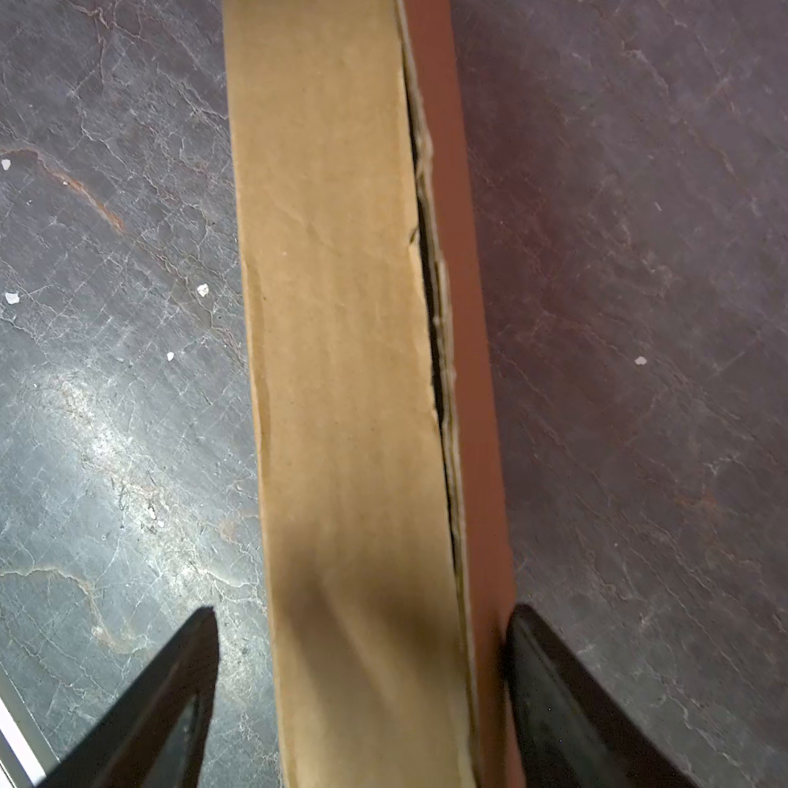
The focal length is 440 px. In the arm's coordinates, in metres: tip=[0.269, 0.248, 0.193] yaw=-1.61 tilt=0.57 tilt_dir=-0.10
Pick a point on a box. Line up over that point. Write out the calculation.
Box: pixel (390, 581)
Going straight down, the gripper lands at: (348, 622)
Error right in the image ≈ 0.009 m
Error up in the image ≈ 0.009 m
Image right, in the arm's axes = (cos(yaw), sin(yaw)) = (cos(-1.61), sin(-1.61)) = (-0.039, -0.999)
Image up, in the arm's axes = (-sin(yaw), cos(yaw)) = (0.999, -0.039)
Move = error right × image right + error up × image up = 0.009 × (-0.039, -0.999) + 0.009 × (0.999, -0.039) = (0.009, -0.009) m
Target = tip + move = (0.269, 0.248) + (0.009, -0.009) = (0.278, 0.239) m
Distance to move = √(0.009² + (-0.009)²) = 0.013 m
Lined up before the move (within 0.02 m)? 0.013 < 0.02, so yes
